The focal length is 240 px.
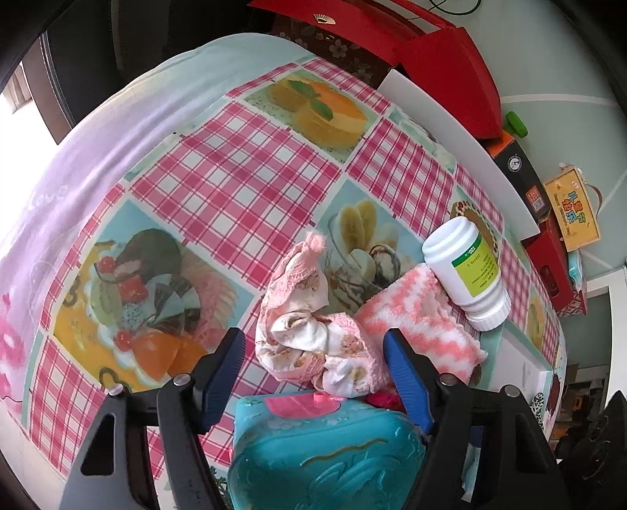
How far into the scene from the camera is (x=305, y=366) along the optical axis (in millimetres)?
117

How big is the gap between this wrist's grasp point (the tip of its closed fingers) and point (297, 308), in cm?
2.2

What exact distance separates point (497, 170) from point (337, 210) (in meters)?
0.330

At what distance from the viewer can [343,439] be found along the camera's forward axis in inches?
2.73

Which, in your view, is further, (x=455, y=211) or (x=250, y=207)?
(x=455, y=211)

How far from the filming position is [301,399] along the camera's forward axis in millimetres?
120

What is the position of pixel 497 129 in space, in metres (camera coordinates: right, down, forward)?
(0.292, -0.223, 0.246)

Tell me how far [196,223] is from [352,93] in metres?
0.243

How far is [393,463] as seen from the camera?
67 millimetres

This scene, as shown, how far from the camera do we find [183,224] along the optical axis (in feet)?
0.465

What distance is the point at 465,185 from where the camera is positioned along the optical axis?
270 mm

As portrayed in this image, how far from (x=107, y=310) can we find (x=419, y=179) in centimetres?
30.7

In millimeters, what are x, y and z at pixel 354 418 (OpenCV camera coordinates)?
(16, 59, 82)

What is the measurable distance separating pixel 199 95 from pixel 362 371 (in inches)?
10.11

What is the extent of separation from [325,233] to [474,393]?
14.4 centimetres

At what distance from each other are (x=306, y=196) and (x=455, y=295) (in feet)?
0.508

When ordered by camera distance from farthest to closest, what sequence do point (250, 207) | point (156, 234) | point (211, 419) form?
point (250, 207) > point (156, 234) > point (211, 419)

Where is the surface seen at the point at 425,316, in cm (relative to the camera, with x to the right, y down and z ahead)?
(8.2, 3.4, 16.0)

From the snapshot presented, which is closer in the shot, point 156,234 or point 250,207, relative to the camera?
point 156,234

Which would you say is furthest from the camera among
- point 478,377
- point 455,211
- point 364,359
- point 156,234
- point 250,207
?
point 455,211

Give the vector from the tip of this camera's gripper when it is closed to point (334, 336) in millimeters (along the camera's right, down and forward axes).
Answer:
(11, -3, -18)

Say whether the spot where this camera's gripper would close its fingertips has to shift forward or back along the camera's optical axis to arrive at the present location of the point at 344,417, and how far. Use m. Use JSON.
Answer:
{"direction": "back", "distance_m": 0.046}

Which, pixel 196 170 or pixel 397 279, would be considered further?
pixel 397 279

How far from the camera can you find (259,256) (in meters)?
0.158

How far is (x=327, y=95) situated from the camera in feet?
0.719

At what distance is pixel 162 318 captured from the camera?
125mm

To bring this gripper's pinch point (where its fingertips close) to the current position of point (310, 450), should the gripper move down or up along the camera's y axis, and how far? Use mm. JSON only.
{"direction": "down", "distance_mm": 26}
